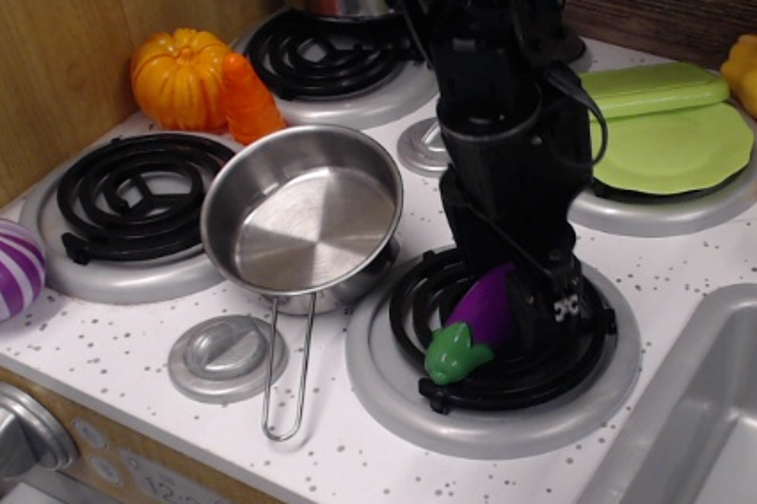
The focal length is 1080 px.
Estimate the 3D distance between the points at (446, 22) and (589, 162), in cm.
8.2
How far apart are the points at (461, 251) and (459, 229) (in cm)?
1.5
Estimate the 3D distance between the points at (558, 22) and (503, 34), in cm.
3.7
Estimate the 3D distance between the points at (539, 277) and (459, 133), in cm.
6.4
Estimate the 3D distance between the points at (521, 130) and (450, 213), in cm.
8.7
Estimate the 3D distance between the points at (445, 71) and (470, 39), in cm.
1.8
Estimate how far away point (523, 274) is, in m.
0.422
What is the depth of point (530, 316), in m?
0.428
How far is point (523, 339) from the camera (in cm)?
44.9
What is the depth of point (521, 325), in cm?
43.9
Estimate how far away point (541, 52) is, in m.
0.379
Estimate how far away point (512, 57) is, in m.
0.375
